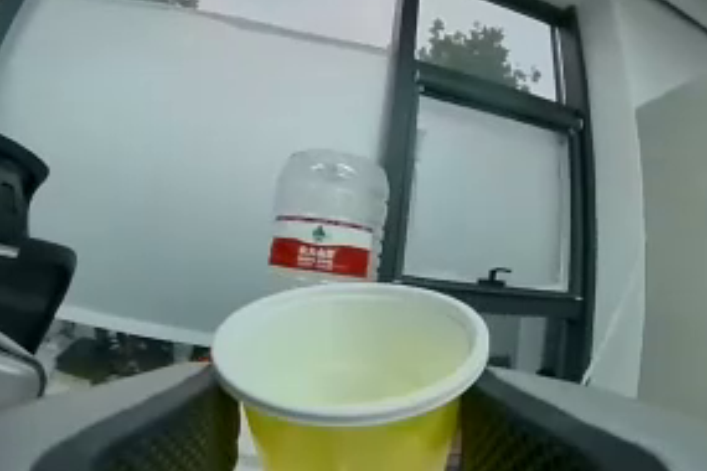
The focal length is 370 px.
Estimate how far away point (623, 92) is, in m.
1.32
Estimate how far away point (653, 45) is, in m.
1.41
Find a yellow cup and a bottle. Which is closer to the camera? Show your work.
Yellow cup: at (351, 380), depth ≈ 11.1 cm
Bottle: at (333, 197), depth ≈ 70.3 cm
Compare the depths: 11.1 < 70.3
Answer: yellow cup
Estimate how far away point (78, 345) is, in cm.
110.5
